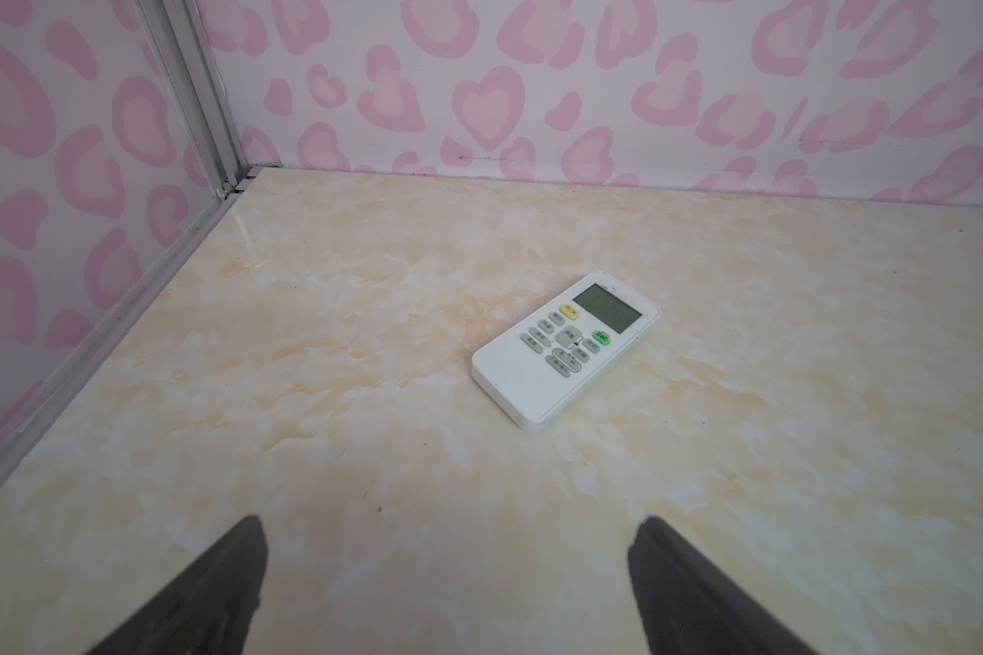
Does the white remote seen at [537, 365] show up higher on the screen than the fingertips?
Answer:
yep
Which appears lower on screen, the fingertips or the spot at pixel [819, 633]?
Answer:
the spot at pixel [819, 633]
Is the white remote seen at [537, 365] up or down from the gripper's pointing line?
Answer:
down
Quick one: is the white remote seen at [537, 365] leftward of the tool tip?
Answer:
nope
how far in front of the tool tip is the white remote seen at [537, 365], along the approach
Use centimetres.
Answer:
13.0 cm
